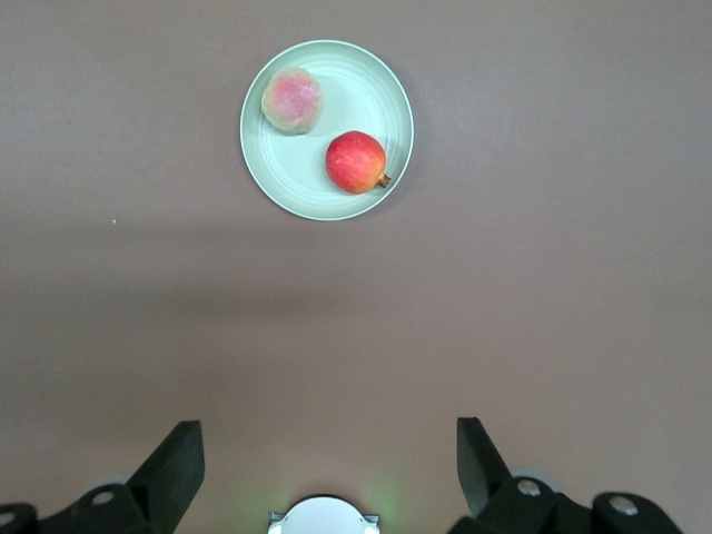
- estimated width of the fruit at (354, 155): 0.074 meters.
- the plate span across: 0.227 meters.
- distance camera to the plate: 0.566 meters.
